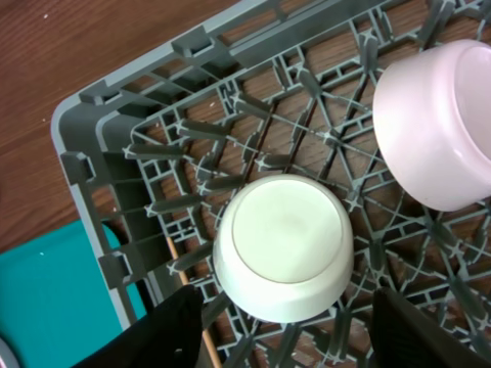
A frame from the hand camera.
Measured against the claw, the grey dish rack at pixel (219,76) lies left.
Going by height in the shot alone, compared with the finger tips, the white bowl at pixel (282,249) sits higher.
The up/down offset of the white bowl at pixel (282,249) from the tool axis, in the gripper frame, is 0.07m down.
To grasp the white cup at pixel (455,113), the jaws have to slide right.
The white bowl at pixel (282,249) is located 0.14m from the end effector's fingertips.
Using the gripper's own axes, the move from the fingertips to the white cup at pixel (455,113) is 0.09m right, 0.03m up and 0.11m forward.
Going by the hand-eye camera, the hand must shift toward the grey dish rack up.
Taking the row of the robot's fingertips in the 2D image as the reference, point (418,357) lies below it.
